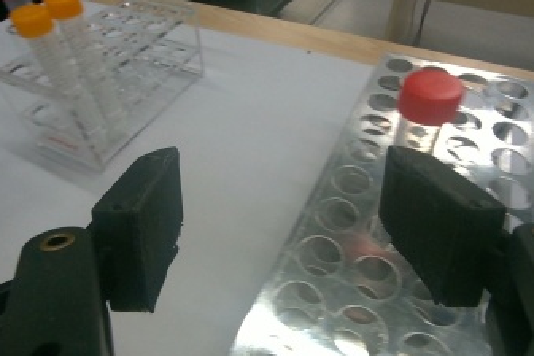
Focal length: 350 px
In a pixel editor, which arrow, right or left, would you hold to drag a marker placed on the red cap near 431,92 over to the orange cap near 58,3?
Left
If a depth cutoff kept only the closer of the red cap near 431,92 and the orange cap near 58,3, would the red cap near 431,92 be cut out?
No
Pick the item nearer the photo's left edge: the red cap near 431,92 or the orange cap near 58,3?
The orange cap
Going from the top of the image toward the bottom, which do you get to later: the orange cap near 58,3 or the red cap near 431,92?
The red cap
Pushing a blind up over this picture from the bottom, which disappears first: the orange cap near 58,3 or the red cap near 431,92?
The red cap
